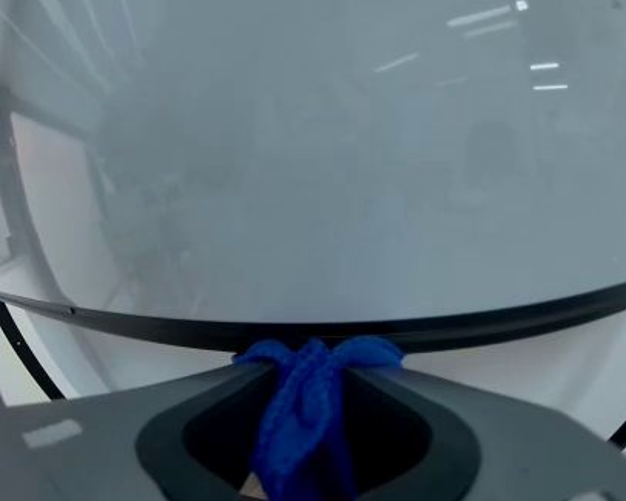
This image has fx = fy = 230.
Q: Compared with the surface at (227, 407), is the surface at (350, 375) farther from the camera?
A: yes
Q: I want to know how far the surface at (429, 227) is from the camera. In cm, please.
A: From where the picture was taken, the surface at (429, 227) is about 8.1 cm away.
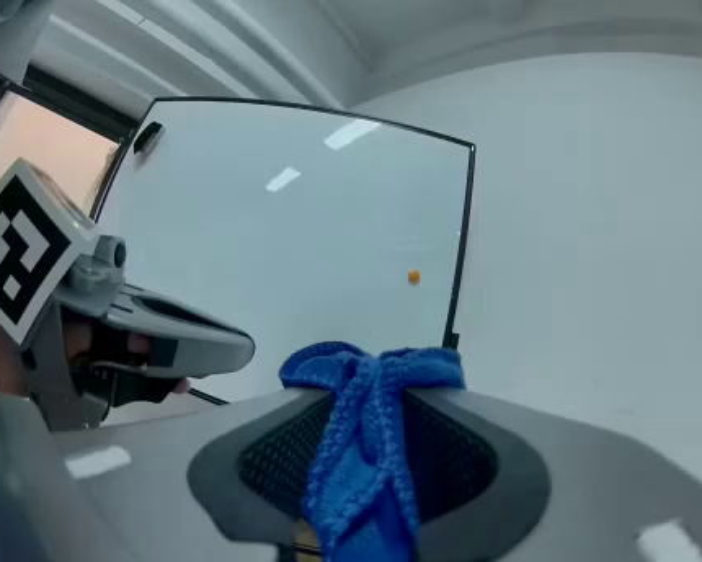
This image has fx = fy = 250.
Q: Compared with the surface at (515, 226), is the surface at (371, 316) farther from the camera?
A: no
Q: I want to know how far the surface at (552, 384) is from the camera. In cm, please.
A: From where the picture was taken, the surface at (552, 384) is about 56.7 cm away.
